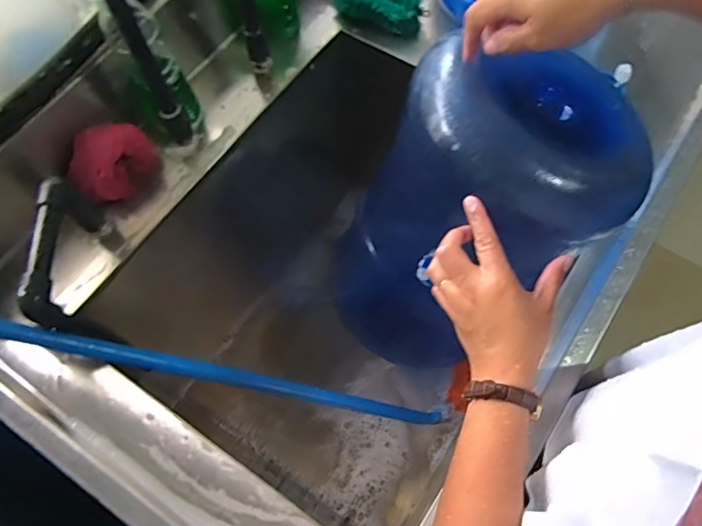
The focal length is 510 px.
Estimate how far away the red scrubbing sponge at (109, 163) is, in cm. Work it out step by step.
Edge pixels: (68, 163), (162, 163)
Actual span ≈ 10.8 cm
Span in pixels = 162 − 68 = 94 px
Distance from the camera = focal length × actual span ÷ span in pixels = 510 × 10.8 ÷ 94 = 58.6 cm
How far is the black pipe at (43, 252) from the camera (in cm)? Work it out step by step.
Edge pixels: (65, 178), (65, 334)
Actual span ≈ 15.5 cm
Span in pixels = 334 − 178 = 156 px
Distance from the camera = focal length × actual span ÷ span in pixels = 510 × 15.5 ÷ 156 = 50.7 cm
